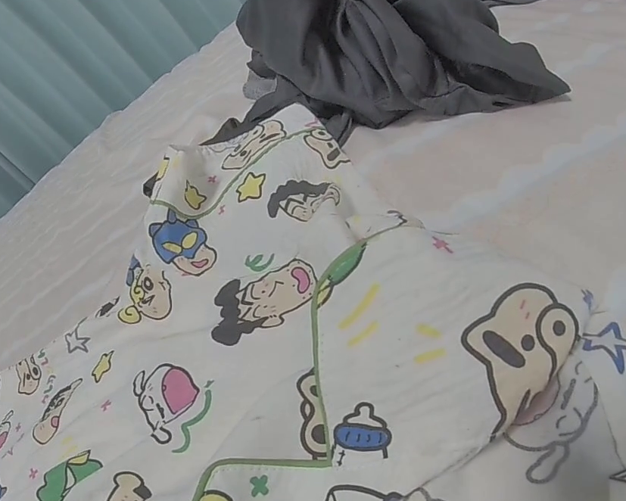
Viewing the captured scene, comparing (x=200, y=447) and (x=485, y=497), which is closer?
(x=485, y=497)

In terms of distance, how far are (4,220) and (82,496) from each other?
121.9 centimetres

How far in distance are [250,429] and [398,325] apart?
6.7 centimetres

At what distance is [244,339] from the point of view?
0.597 feet

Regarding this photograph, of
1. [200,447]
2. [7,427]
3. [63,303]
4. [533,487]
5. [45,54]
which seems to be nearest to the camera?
[533,487]

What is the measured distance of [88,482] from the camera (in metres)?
0.152

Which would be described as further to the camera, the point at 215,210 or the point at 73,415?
the point at 215,210

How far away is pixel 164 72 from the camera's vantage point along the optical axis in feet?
4.230

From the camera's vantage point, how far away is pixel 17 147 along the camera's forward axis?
1178 mm

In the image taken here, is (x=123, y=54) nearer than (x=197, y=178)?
No

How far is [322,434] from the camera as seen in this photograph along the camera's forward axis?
13.7cm

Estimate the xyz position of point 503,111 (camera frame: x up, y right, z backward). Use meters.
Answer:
(0.091, 0.122, -0.256)

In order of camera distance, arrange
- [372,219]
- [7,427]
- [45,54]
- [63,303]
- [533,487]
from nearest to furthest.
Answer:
[533,487], [372,219], [7,427], [63,303], [45,54]

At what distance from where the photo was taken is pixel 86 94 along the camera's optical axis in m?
1.214

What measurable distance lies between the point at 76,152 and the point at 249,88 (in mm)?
749

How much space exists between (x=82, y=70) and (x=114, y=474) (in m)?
1.413

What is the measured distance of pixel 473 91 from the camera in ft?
0.849

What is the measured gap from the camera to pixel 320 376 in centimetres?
12.9

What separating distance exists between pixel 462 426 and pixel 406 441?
18mm

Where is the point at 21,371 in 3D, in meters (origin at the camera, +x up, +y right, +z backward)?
(-0.094, -0.251, -0.268)

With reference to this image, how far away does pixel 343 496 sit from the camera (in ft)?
0.377

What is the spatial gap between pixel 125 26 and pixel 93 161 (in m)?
0.735

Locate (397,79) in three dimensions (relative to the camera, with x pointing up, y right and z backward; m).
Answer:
(0.106, 0.055, -0.255)
